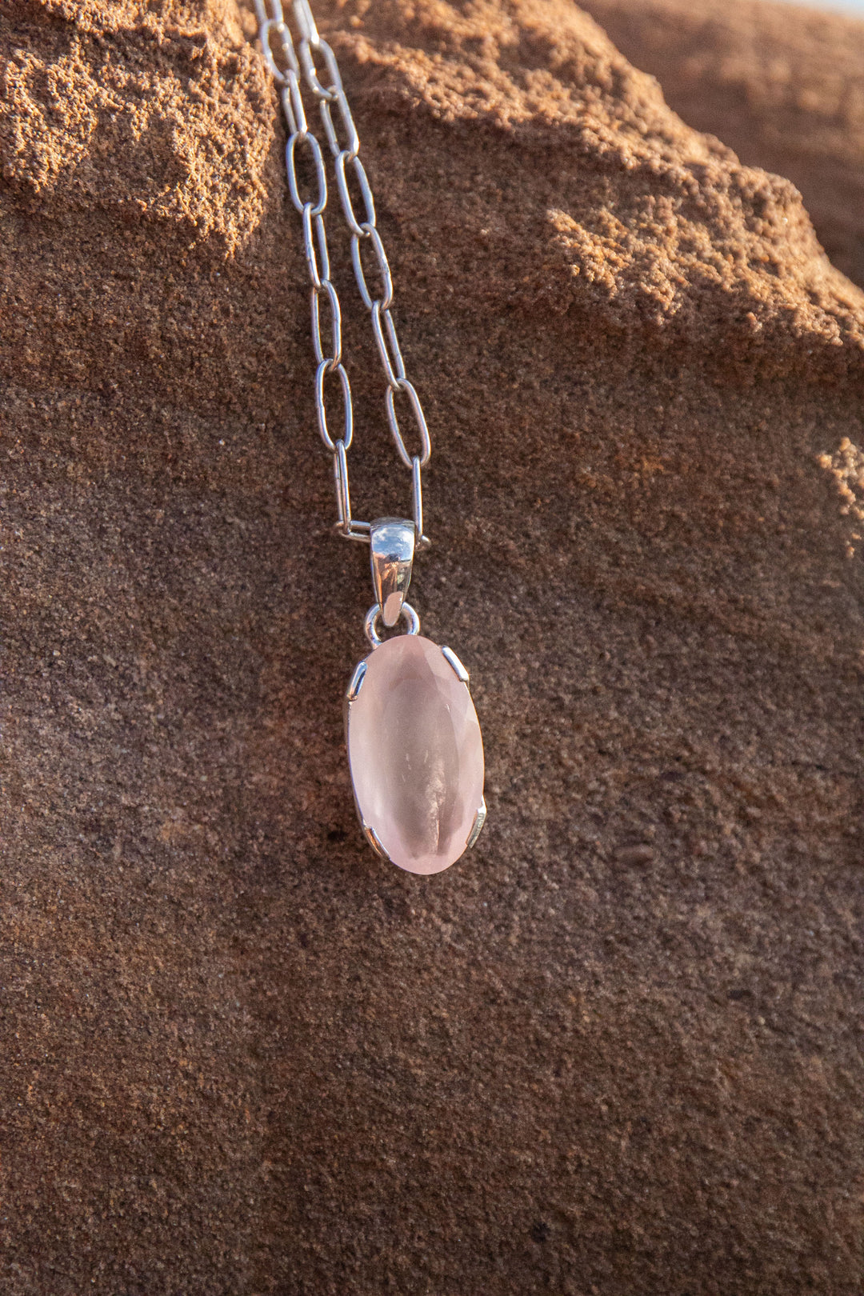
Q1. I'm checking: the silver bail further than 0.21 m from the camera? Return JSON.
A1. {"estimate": false}

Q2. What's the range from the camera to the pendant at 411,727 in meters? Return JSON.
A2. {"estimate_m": 0.121}

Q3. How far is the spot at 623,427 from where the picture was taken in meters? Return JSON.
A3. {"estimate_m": 0.127}

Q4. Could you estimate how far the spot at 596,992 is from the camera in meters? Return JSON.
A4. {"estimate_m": 0.122}

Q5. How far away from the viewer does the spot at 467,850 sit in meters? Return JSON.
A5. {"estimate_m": 0.123}

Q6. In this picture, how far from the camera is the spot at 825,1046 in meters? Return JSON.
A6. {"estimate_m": 0.123}

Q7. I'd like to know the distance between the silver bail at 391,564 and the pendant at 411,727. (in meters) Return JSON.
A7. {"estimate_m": 0.015}

